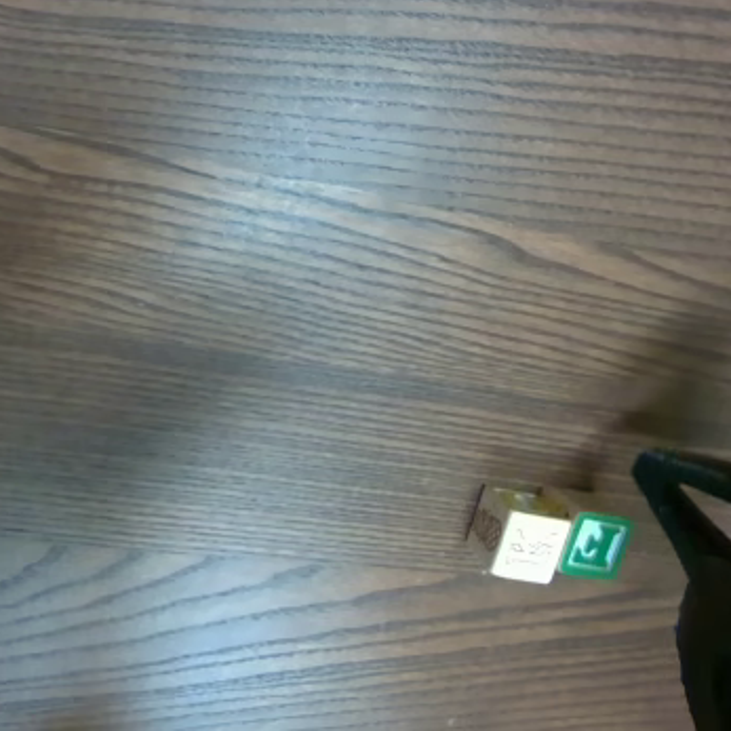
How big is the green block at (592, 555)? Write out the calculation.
Physical size ≈ 3.1 cm
Opposite edges: (585, 579), (606, 515)
Apparent size = sqrt((606 - 585)^2 + (579 - 515)^2) = 67 px
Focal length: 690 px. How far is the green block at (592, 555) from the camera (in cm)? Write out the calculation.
Distance from the camera = focal length * physical size / apparent size = 690 * 3.1 / 67 = 31.9 cm
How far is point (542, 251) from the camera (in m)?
0.298
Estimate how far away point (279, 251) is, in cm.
27.4
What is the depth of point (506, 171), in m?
0.287
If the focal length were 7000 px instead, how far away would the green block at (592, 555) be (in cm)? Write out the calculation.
Distance from the camera = focal length * physical size / apparent size = 7000 * 3.1 / 67 = 323.9 cm
